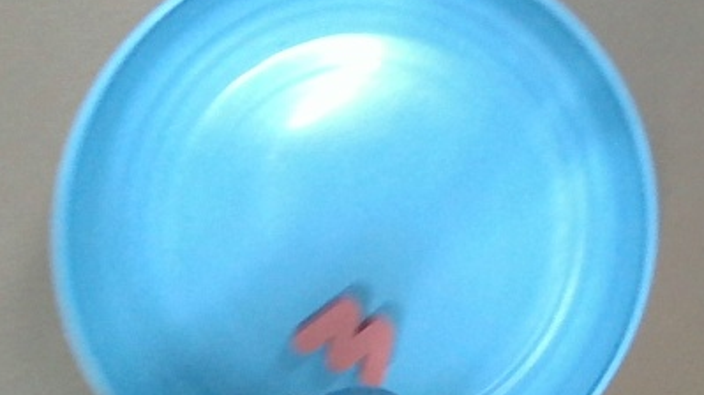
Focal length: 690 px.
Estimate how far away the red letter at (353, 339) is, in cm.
25.0
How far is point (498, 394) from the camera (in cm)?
25.6
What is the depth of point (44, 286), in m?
0.23
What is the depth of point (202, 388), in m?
0.24
